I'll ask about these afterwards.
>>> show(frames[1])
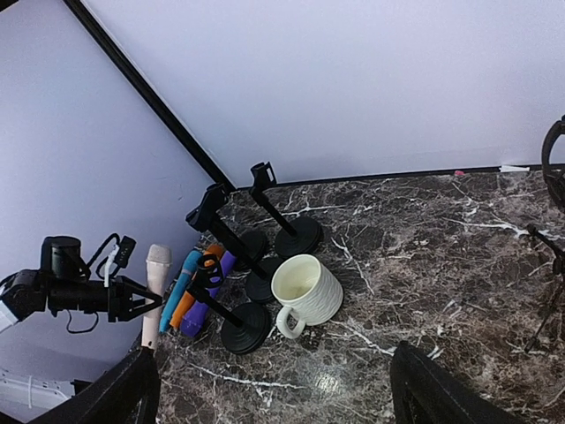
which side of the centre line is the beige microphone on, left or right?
left
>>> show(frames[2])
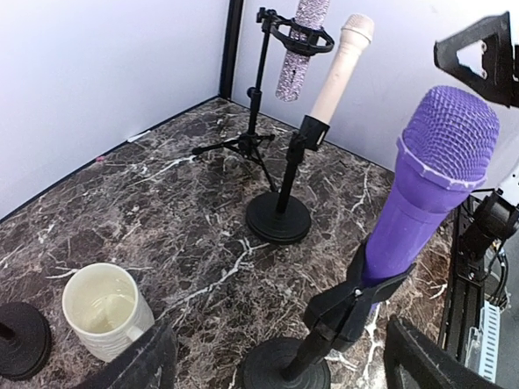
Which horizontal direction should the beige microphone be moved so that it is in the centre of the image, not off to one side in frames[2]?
left
